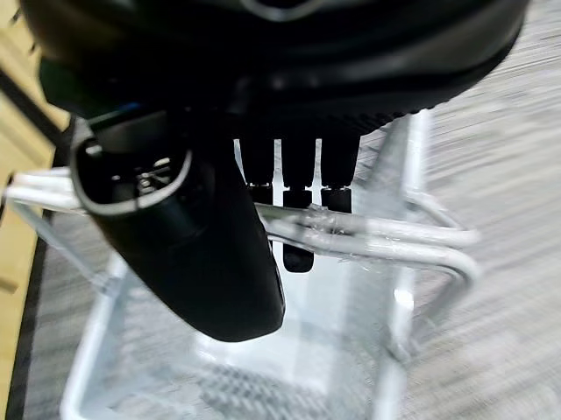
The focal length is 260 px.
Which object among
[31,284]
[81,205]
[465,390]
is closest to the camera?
[81,205]

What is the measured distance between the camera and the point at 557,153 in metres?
0.806

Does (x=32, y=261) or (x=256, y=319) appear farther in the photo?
(x=32, y=261)

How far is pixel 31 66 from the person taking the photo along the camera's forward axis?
3.273 ft

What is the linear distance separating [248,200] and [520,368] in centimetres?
71.0

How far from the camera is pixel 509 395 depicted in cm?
48.6

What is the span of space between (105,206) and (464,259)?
11.5 cm

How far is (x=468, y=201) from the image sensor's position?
74.2cm

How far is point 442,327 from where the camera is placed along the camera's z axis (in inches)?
22.25

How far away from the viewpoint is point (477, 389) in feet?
1.633

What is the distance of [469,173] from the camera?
2.625 feet

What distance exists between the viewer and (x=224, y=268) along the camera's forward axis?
0.067 metres

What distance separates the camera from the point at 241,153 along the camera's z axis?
10.3 centimetres

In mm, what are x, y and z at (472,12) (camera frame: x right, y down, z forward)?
(34, -36, 46)

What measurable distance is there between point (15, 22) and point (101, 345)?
143.3cm

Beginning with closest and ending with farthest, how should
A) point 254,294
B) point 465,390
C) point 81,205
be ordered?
point 81,205, point 254,294, point 465,390

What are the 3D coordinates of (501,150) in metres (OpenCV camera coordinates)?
(0.708, -0.218, 0.842)

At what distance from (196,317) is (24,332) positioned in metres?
0.850

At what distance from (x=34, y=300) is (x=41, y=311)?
0.115 ft

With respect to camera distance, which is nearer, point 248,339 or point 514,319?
point 248,339

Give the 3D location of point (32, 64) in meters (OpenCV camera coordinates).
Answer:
(-0.949, -0.596, 1.012)

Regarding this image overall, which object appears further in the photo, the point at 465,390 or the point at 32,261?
the point at 32,261
